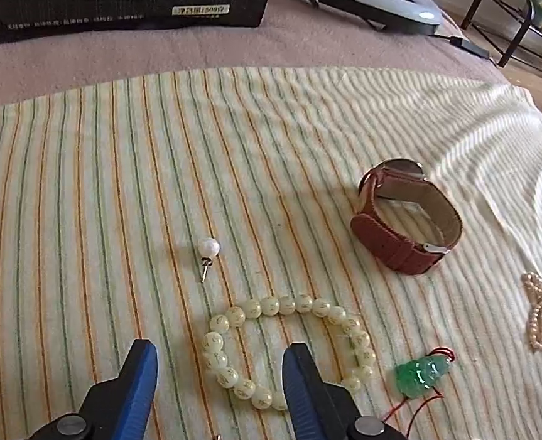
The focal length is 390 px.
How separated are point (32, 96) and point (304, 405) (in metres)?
0.222

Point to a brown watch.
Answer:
(406, 228)

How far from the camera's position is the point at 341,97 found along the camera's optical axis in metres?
0.254

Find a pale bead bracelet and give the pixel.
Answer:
(296, 305)

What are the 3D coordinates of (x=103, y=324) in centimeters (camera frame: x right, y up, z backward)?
(-6.2, -3.9, -13.1)

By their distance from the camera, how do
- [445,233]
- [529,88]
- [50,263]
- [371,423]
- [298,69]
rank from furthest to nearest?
[529,88]
[298,69]
[445,233]
[50,263]
[371,423]

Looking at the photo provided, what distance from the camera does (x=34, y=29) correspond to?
229mm

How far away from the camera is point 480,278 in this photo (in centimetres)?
19.6

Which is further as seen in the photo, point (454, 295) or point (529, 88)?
point (529, 88)

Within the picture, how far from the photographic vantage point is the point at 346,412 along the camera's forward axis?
8.1cm

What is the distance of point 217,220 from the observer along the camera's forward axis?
6.77 inches

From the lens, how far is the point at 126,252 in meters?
0.151

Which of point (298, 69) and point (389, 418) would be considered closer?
point (389, 418)

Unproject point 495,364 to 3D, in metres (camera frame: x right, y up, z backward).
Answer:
(0.120, -0.071, -0.168)

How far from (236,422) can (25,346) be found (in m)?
0.084

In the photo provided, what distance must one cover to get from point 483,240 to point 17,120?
0.926 feet

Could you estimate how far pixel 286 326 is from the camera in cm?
15.2

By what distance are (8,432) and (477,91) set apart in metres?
0.438

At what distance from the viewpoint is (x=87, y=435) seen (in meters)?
0.065
